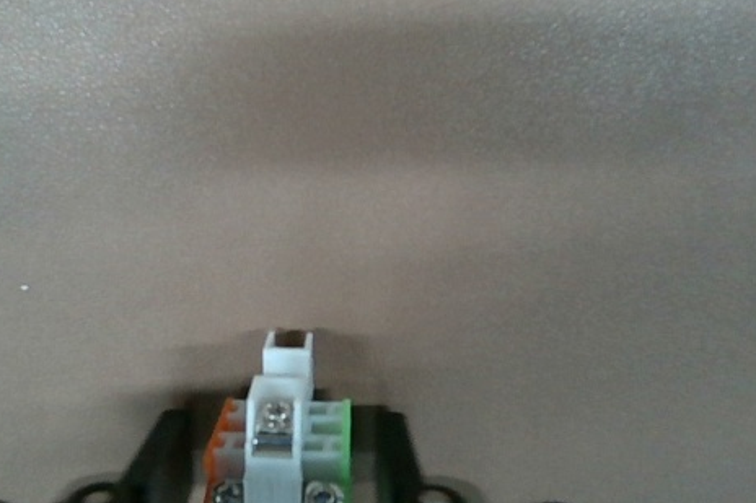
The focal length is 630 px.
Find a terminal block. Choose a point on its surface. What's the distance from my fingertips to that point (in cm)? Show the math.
Where the fingertips would meet: pixel (281, 468), depth ~ 16.4 cm
Terminal block: pixel (277, 458), depth ~ 12.1 cm
Ahead = object depth - fingertip depth = 12.1 - 16.4 = -4.3 cm
Right of the fingertips ~ 0.2 cm
Down from the fingertips ~ -1.8 cm
Distance = sqrt(ahead**2 + right**2 + down**2) = sqrt((-4.3)**2 + 0.2**2 + (-1.8)**2) = 4.7 cm
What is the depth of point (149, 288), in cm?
14.9
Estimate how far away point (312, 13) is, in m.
0.134
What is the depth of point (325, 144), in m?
0.141
